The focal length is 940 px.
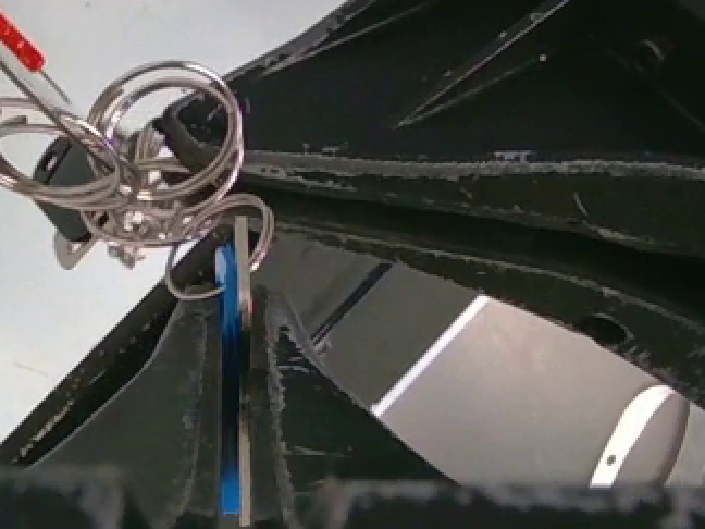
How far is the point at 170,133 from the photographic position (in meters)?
0.148

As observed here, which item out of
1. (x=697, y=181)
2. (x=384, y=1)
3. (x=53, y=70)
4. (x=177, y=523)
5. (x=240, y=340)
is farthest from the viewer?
(x=53, y=70)

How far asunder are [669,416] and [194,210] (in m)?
0.555

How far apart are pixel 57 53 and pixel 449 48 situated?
24.3 cm

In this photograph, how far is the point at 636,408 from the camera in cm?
62.5

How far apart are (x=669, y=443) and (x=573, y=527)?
65.9 cm

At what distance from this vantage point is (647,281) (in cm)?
16.1

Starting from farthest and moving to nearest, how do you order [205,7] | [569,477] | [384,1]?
[569,477]
[205,7]
[384,1]

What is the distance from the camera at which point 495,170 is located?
146 mm

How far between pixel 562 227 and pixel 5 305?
29.6cm

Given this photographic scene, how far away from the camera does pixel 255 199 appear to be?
153 mm

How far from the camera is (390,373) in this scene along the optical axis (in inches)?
19.96

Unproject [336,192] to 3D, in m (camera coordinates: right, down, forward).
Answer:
(-0.003, -0.012, 0.151)

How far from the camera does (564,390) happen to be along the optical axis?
1.929 feet

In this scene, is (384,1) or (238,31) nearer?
(384,1)

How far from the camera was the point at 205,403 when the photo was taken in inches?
3.72

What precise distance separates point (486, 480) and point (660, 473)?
0.147 meters

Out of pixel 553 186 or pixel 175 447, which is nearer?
pixel 175 447

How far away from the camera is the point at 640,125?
157mm

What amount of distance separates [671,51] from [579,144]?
22mm

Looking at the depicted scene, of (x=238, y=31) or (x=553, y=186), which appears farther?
(x=238, y=31)

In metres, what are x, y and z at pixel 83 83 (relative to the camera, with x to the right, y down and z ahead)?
(-0.110, -0.074, 0.370)

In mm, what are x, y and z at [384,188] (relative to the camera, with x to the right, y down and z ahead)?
(5, -12, 150)
